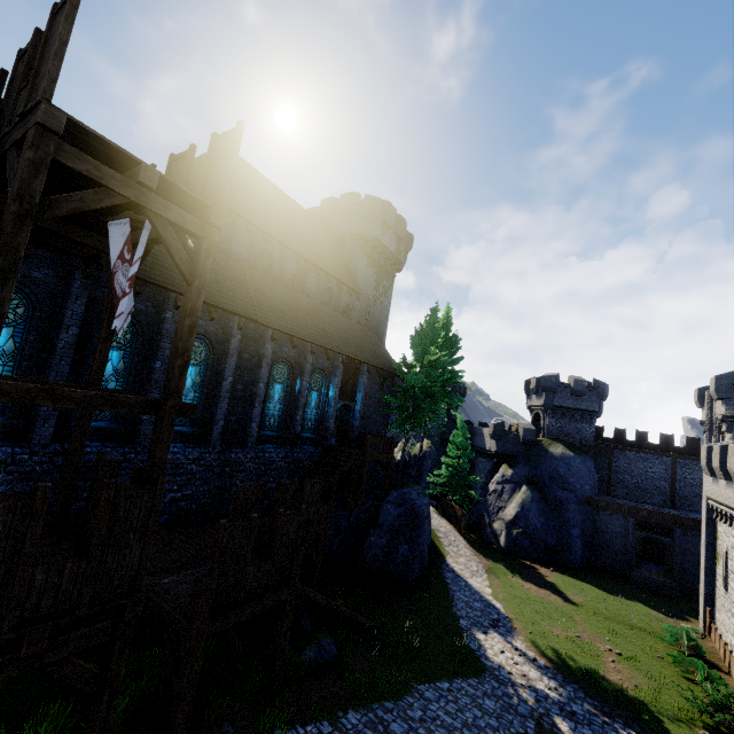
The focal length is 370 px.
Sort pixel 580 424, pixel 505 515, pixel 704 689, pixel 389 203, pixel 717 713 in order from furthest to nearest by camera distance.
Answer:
1. pixel 580 424
2. pixel 505 515
3. pixel 389 203
4. pixel 704 689
5. pixel 717 713

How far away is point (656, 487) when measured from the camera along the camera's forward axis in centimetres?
3666

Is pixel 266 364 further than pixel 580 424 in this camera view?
No

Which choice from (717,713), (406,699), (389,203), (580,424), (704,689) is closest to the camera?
(406,699)

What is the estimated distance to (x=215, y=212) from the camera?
315 inches

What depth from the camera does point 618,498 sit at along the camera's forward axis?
116 feet

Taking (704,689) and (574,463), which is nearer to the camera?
(704,689)

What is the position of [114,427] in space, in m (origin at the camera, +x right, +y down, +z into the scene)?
(-8.88, 2.11, 12.88)

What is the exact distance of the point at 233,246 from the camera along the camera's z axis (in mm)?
19969

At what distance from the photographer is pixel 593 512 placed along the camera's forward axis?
33281 millimetres

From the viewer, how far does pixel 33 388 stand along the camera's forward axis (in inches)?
232

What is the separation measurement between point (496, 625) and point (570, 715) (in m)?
5.90

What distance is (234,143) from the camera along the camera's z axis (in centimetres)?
830

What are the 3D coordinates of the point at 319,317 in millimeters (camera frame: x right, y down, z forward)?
(-2995, -3139, 23094)

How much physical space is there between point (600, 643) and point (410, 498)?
40.9 feet

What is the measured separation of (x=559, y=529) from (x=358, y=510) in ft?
69.0

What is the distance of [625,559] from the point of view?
31.5m

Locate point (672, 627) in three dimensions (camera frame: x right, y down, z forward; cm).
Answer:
(1738, 1484, 2088)

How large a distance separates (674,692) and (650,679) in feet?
2.91

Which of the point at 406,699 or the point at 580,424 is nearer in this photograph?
the point at 406,699

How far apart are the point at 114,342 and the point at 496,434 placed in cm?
3753

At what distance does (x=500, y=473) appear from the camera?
38.5m

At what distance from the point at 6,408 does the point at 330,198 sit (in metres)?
27.8
